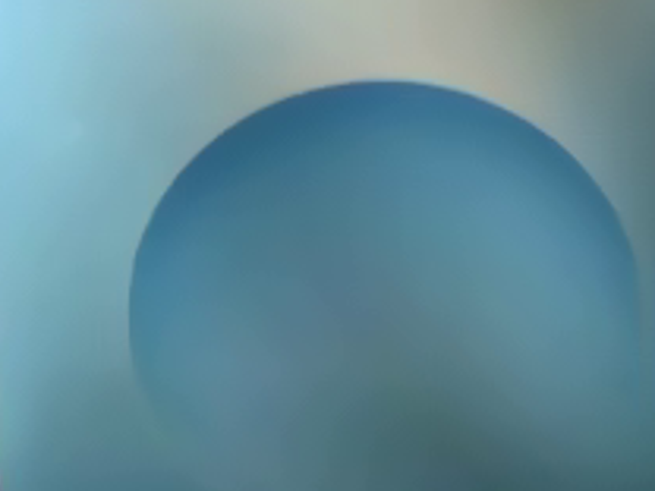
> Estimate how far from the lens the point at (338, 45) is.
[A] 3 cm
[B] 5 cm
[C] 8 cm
[C]
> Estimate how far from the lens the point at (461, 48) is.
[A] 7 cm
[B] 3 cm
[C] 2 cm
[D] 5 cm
[A]
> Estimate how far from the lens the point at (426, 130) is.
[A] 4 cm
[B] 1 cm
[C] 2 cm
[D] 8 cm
[D]
